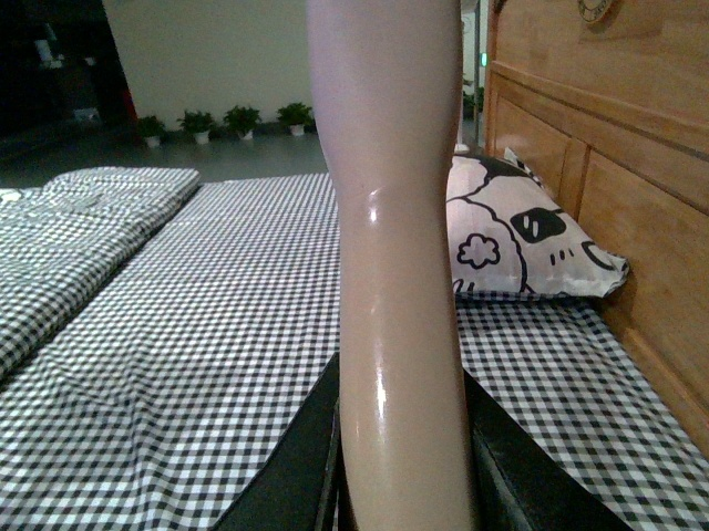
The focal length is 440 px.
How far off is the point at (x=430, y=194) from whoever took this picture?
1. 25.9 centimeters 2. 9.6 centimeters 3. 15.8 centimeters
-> 2
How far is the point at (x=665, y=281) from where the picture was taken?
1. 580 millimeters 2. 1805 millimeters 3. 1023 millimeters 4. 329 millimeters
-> 1
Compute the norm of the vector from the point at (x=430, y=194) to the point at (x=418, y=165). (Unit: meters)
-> 0.007 meters.
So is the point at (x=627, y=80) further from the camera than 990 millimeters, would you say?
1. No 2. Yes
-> 1
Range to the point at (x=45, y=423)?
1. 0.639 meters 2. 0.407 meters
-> 1
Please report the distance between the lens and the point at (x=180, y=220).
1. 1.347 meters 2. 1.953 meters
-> 1
